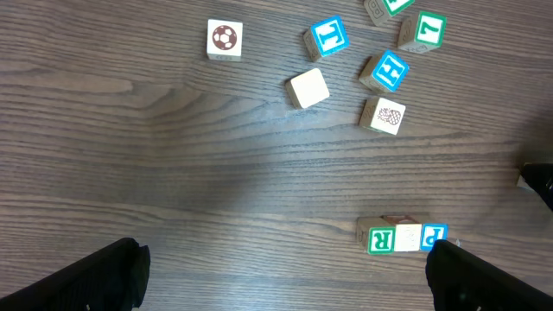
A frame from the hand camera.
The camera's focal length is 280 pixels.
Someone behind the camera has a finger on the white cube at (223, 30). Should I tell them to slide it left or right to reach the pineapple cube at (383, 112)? Right
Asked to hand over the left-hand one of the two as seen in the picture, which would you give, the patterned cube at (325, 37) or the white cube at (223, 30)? The white cube
